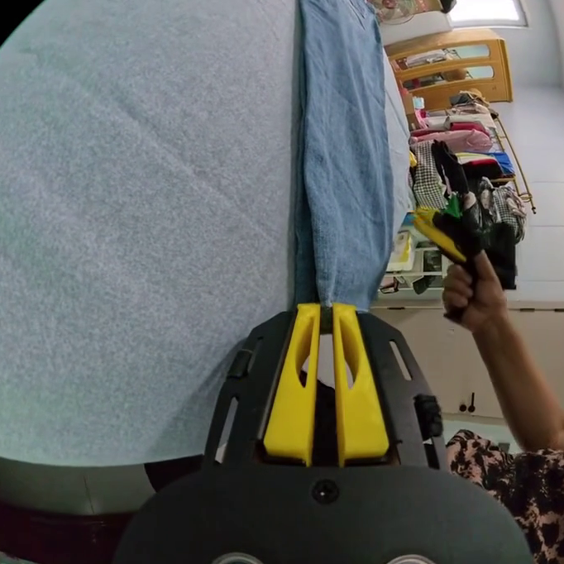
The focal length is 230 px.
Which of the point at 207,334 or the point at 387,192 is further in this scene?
the point at 387,192

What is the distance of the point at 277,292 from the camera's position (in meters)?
0.156

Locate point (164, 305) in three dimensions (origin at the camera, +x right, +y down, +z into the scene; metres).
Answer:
(-0.054, 0.009, 0.101)

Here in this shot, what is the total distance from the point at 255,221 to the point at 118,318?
9.4 cm

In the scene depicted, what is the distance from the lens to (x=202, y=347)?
0.114 meters

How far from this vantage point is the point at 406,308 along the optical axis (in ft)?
5.915

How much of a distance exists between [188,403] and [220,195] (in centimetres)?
11.0

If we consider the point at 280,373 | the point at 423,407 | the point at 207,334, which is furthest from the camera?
the point at 207,334

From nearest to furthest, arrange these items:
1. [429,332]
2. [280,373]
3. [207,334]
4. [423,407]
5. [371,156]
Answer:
1. [423,407]
2. [280,373]
3. [207,334]
4. [371,156]
5. [429,332]

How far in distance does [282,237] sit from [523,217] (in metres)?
1.976

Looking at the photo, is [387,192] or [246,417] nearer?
[246,417]

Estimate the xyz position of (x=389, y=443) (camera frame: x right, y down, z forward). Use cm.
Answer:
(3.0, 4.7, 5.2)

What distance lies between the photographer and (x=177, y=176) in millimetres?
106

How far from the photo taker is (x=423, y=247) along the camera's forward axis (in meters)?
1.562

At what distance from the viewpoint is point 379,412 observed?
0.061 m

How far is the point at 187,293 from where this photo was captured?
11.0 cm

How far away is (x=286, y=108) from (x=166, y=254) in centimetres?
15.4

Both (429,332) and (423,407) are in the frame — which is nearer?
(423,407)

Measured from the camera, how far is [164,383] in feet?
0.320

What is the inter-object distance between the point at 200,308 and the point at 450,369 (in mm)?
1945

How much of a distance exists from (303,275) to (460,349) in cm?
186.9

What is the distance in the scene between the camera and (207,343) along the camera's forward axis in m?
0.117

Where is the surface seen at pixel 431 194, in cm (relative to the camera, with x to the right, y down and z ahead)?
(90.6, -58.0, 122.4)
